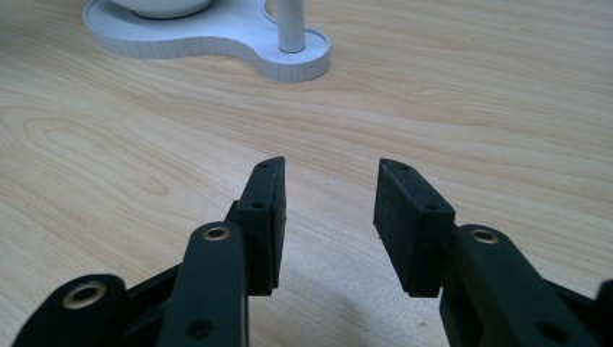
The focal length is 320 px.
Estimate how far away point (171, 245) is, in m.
0.143
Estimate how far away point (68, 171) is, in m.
0.173
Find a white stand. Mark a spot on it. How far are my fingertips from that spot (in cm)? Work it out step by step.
Where the fingertips would meet: pixel (330, 191), depth ~ 11.2 cm
White stand: pixel (230, 31), depth ~ 25.2 cm
Forward = object depth - fingertip depth = 25.2 - 11.2 = 14.0 cm
Right of the fingertips ~ -6.9 cm
Down from the fingertips ~ -12.1 cm
Distance = sqrt(forward**2 + right**2 + down**2) = sqrt(14.0**2 + (-6.9)**2 + (-12.1)**2) = 19.7 cm
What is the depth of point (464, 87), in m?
0.224
